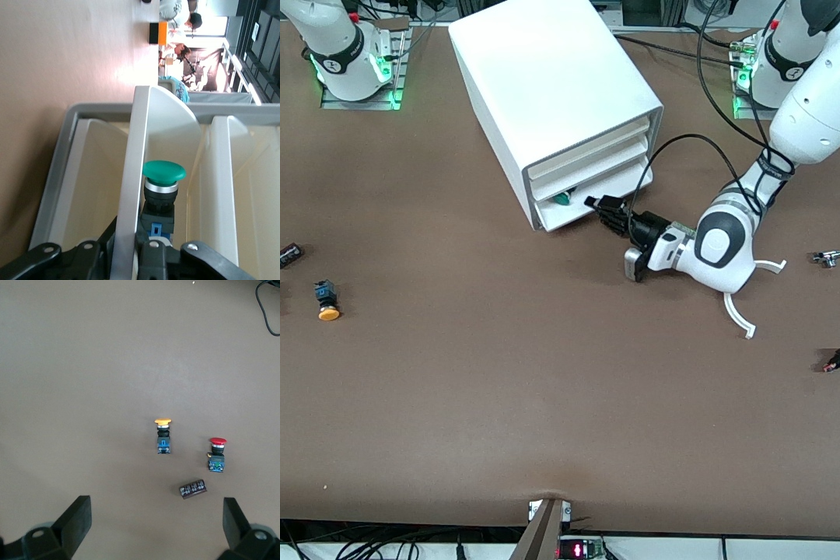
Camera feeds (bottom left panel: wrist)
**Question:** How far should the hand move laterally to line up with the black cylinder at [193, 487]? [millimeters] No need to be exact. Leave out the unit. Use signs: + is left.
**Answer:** -61

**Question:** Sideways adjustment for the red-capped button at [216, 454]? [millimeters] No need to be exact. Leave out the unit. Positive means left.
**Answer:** -115

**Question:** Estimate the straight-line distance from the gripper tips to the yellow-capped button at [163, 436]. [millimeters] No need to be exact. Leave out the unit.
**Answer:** 363

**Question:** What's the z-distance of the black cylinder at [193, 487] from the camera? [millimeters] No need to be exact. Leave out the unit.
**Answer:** 536

